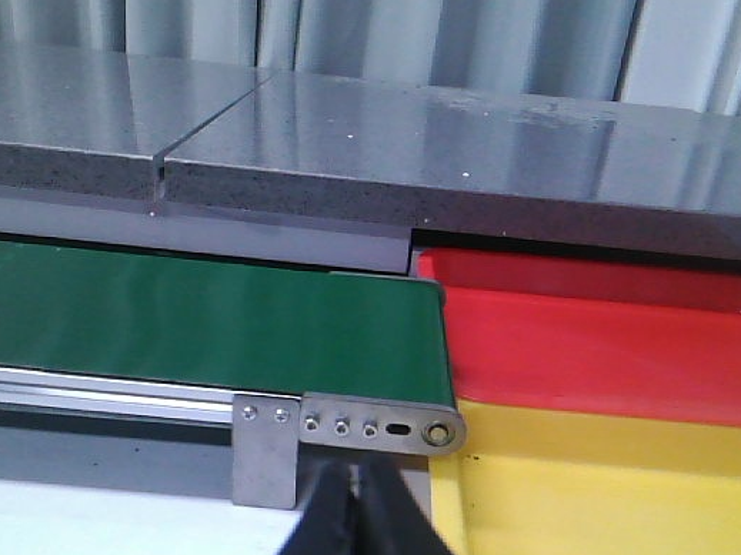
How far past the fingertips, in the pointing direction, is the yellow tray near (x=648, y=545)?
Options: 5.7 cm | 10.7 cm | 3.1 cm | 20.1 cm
20.1 cm

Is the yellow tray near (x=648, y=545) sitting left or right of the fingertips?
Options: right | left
right

